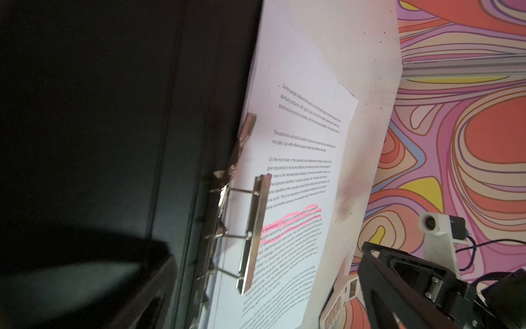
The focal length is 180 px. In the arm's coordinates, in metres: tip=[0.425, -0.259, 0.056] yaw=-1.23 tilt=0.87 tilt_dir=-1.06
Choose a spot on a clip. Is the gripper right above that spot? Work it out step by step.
Clip: pixel (255, 233)
Where the gripper would land: (223, 239)
Offset right in the image: about 0.010 m
Offset up in the image: about 0.007 m
Image right, in the arm's axes = (cos(yaw), sin(yaw)) = (cos(-1.23), sin(-1.23)) = (0.334, -0.942)
Image up, in the arm's axes = (-sin(yaw), cos(yaw)) = (0.942, 0.334)
Move = offset right * image right + offset up * image up = 0.010 * (0.334, -0.942) + 0.007 * (0.942, 0.334) = (0.010, -0.007) m
New position = tip + move = (0.425, -0.259) + (0.010, -0.007) = (0.435, -0.266) m
Distance to move = sqrt(0.010^2 + (-0.007)^2) = 0.012 m
Lined up (within 0.02 m)? 0.012 < 0.02, so yes
